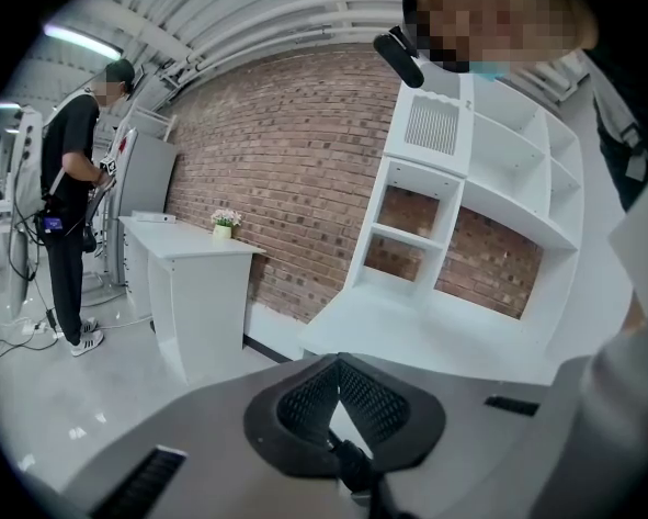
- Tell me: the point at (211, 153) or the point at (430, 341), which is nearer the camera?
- the point at (430, 341)
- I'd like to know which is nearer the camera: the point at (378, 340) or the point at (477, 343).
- the point at (378, 340)
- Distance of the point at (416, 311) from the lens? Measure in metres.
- about 0.521 m
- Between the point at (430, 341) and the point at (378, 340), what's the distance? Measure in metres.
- about 0.160 m
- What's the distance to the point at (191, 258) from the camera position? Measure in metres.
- about 0.562 m
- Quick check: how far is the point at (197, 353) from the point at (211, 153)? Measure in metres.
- about 1.513 m
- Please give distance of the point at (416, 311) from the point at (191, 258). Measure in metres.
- about 0.874 m
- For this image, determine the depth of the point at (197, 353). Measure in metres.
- about 0.660 m
